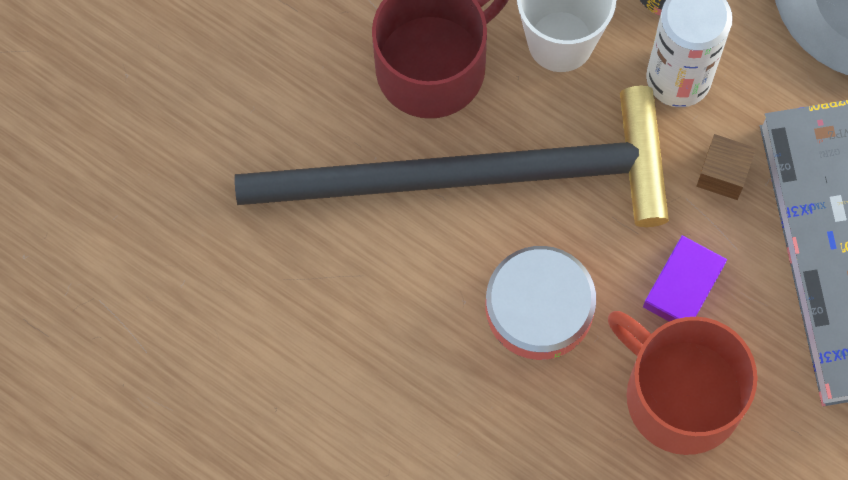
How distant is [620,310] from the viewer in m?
1.653

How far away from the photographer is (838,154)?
1656 millimetres

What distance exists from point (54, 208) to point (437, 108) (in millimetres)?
317

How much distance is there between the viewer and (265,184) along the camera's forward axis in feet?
5.442

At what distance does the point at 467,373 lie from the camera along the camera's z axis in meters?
1.640

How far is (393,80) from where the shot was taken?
1644 millimetres

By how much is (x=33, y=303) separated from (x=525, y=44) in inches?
17.61

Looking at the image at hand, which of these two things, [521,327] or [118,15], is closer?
[521,327]

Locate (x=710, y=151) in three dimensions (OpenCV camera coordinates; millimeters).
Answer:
(225, -70, 1652)

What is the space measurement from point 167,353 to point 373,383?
16.3 centimetres

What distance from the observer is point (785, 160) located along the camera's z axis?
165.5 centimetres

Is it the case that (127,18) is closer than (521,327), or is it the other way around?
(521,327)

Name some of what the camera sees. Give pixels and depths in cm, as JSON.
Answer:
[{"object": "can", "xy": [540, 302], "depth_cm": 161.9}, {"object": "hammer", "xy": [490, 169], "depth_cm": 166.1}]

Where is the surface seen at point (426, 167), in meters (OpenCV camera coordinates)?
(0.002, -0.057, 1.661)

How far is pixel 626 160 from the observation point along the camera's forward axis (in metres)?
1.662

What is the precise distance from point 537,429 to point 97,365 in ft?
1.139

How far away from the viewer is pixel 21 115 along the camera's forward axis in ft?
5.593
